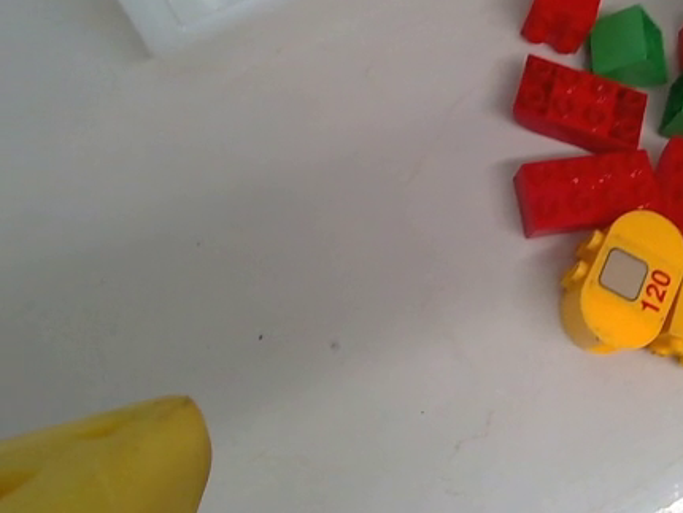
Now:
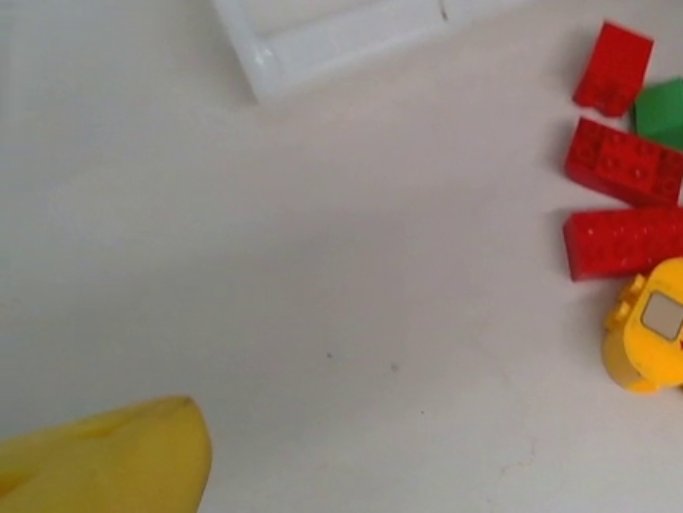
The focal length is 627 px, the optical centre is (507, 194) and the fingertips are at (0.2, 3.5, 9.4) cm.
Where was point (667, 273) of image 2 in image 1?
[627, 228]
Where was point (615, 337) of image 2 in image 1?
[572, 299]
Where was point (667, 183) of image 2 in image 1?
[626, 125]
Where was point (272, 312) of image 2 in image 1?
[192, 293]
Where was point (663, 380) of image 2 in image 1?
[624, 344]
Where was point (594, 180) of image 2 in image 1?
[546, 125]
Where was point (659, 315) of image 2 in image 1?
[619, 274]
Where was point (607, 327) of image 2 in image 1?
[564, 287]
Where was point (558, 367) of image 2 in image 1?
[512, 332]
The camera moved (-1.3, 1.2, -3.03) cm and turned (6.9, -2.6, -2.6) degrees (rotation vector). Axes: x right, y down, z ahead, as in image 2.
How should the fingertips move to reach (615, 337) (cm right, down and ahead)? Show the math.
Match in image 1: (572, 299)
Lens distortion: small
Corrected for the turn = (572, 299) rotated by (-6.9, 2.6, 2.6) degrees = (596, 383)
Disparity in y = 383 - 337 = 46 px
Pixels from centre = 383 - 194 = 189 px
Depth = (focal length × move down - pixels from centre × move ahead) / disparity = (627 × 1.2 - 189 × (-3.03)) / 46 = (752.4 - (-572.67)) / 46 = 1325.07 / 46 = 28.8 cm
Right of the camera = (x - centre x) × depth / focal length = (615 - 507) × 28.8 / 627 = 5.0 cm
Down from the camera = (y - centre y) × depth / focal length = (337 - 194) × 28.8 / 627 = 6.6 cm
Offset = (right, down, depth) - fingertips = (5.0, 6.6, 28.8) - (0.2, 3.5, 9.4) = (4.8, 3.1, 19.4) cm
Between the fingers? no
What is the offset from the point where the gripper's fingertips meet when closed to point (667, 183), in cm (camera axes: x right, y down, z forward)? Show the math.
Match in image 1: (626, 125)
Lens distortion: small
Corrected for the turn = (626, 125) rotated by (-6.9, 2.6, 2.6) degrees = (656, 207)
Disparity in y = 207 - 183 = 24 px
Pixels from centre = 207 - 194 = 13 px
Depth = (focal length × move down - pixels from centre × move ahead) / disparity = (627 × 1.2 - 13 × (-3.03)) / 24 = (752.4 - (-39.39)) / 24 = 791.79 / 24 = 33.0 cm
Right of the camera = (x - centre x) × depth / focal length = (667 - 507) × 33.0 / 627 = 8.4 cm
Down from the camera = (y - centre y) × depth / focal length = (183 - 194) × 33.0 / 627 = -0.6 cm
Offset = (right, down, depth) - fingertips = (8.4, -0.6, 33.0) - (0.2, 3.5, 9.4) = (8.2, -4.1, 23.6) cm
Between the fingers? no
